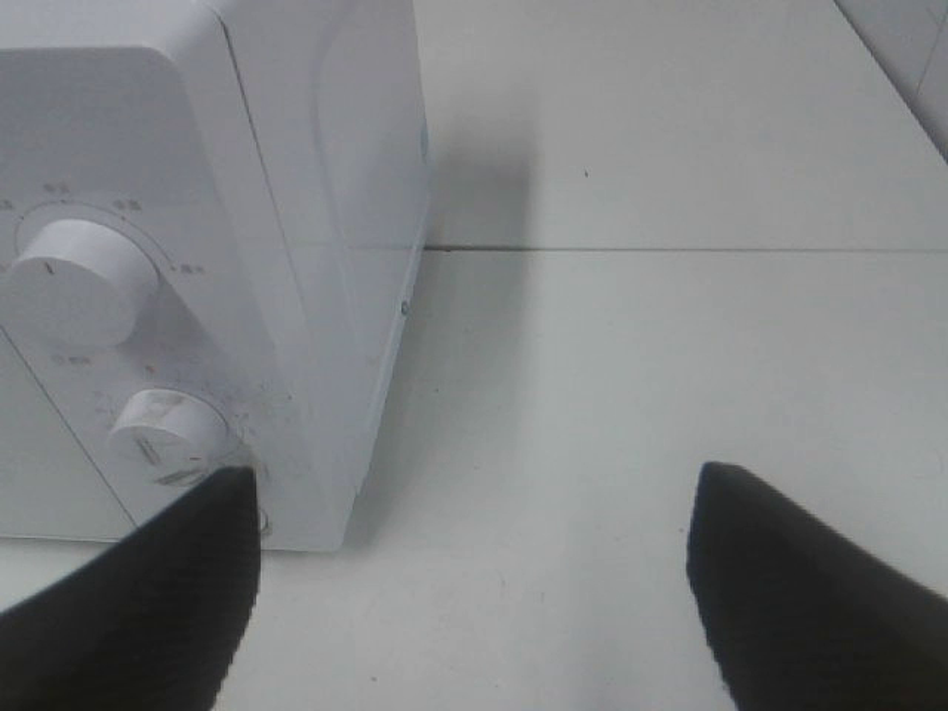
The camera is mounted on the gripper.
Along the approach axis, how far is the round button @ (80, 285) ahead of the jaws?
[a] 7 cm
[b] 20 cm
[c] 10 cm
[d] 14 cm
c
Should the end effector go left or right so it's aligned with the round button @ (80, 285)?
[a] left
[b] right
a
